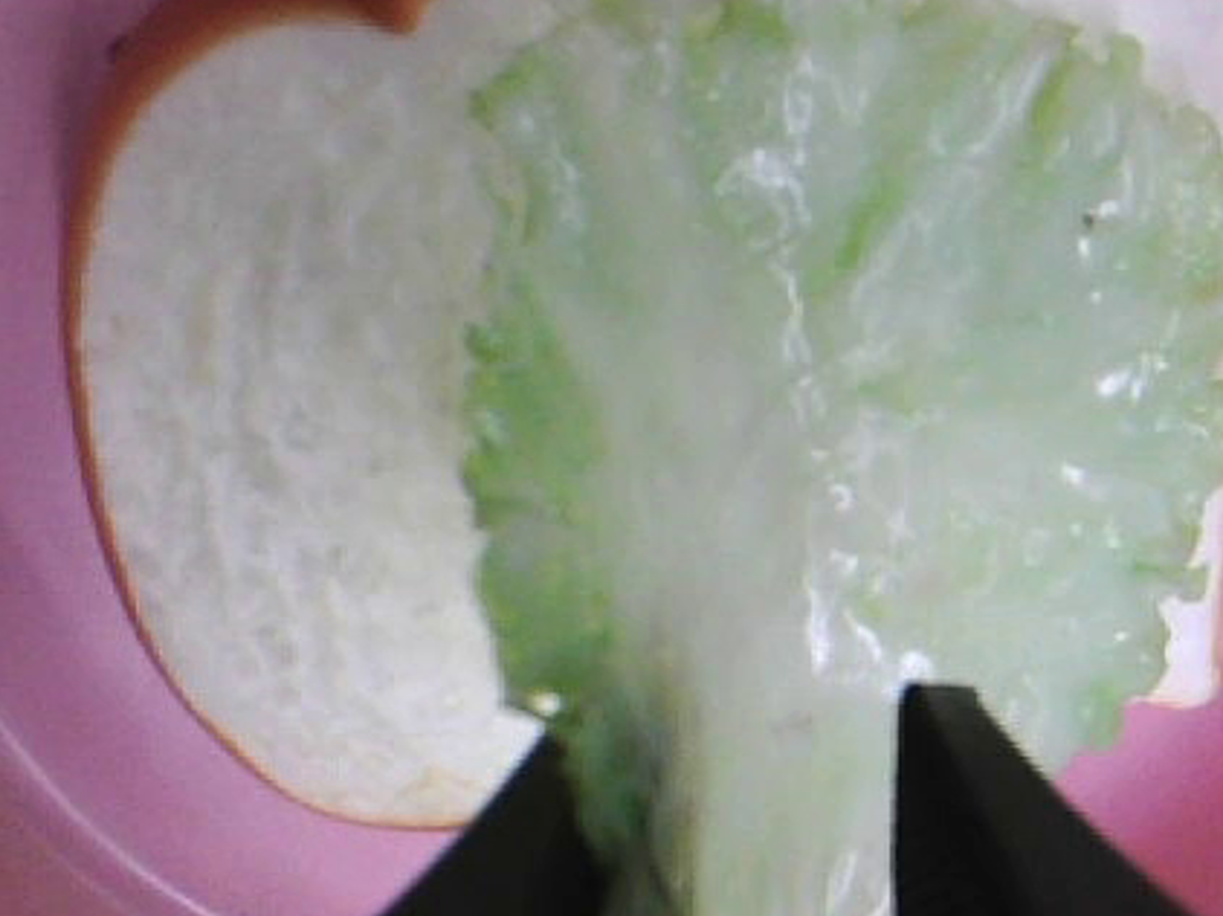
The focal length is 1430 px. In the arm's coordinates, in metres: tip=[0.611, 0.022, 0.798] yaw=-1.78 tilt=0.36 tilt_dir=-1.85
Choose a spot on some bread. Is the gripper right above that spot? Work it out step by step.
Bread: pixel (244, 511)
Spot straight below the gripper: (758, 790)
Offset right in the picture ~ -0.037 m
Offset up in the picture ~ 0.013 m
Picture right, in the arm's axes = (cos(yaw), sin(yaw)) = (cos(-1.78), sin(-1.78)) = (-0.208, -0.978)
Picture up, in the arm's axes = (-sin(yaw), cos(yaw)) = (0.978, -0.208)
Move = offset right * picture right + offset up * picture up = -0.037 * (-0.208, -0.978) + 0.013 * (0.978, -0.208) = (0.020, 0.033) m
Goal = tip + move = (0.611, 0.022) + (0.020, 0.033) = (0.631, 0.055) m
Distance to move = sqrt(0.020**2 + 0.033**2) = 0.039 m
Lined up (within 0.02 m)? 0.039 >= 0.02, so no
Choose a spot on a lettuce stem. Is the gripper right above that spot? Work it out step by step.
Lettuce stem: pixel (737, 856)
Spot straight below the gripper: (758, 790)
Offset right in the picture ~ -0.007 m
Offset up in the picture ~ 0.006 m (as if seen from straight overhead; perspective puts the point's pixel below the landing spot)
Picture right, in the arm's axes = (cos(yaw), sin(yaw)) = (cos(-1.78), sin(-1.78)) = (-0.208, -0.978)
Picture up, in the arm's axes = (-sin(yaw), cos(yaw)) = (0.978, -0.208)
Move = offset right * picture right + offset up * picture up = -0.007 * (-0.208, -0.978) + 0.006 * (0.978, -0.208) = (0.007, 0.006) m
Goal = tip + move = (0.611, 0.022) + (0.007, 0.006) = (0.618, 0.028) m
Distance to move = sqrt(0.007**2 + 0.006**2) = 0.009 m
Lined up (within 0.02 m)? 0.009 < 0.02, so yes
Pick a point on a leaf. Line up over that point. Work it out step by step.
Leaf: pixel (850, 363)
Spot straight below the gripper: (758, 790)
Offset right in the picture ~ 0.009 m
Offset up in the picture ~ 0.035 m
Picture right, in the arm's axes = (cos(yaw), sin(yaw)) = (cos(-1.78), sin(-1.78)) = (-0.208, -0.978)
Picture up, in the arm's axes = (-sin(yaw), cos(yaw)) = (0.978, -0.208)
Move = offset right * picture right + offset up * picture up = 0.009 * (-0.208, -0.978) + 0.035 * (0.978, -0.208) = (0.032, -0.016) m
Goal = tip + move = (0.611, 0.022) + (0.032, -0.016) = (0.643, 0.006) m
Distance to move = sqrt(0.032**2 + (-0.016)**2) = 0.036 m
Lined up already (within 0.02 m)? 0.036 >= 0.02, so no
